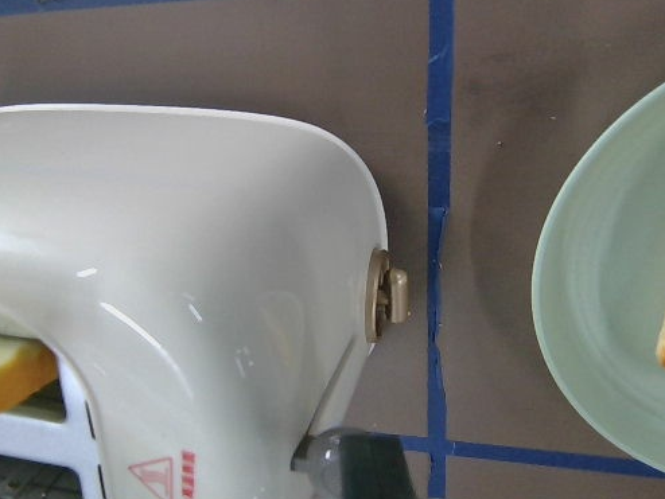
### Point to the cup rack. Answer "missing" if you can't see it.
missing

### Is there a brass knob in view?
Yes.

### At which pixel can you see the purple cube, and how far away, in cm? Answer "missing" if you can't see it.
missing

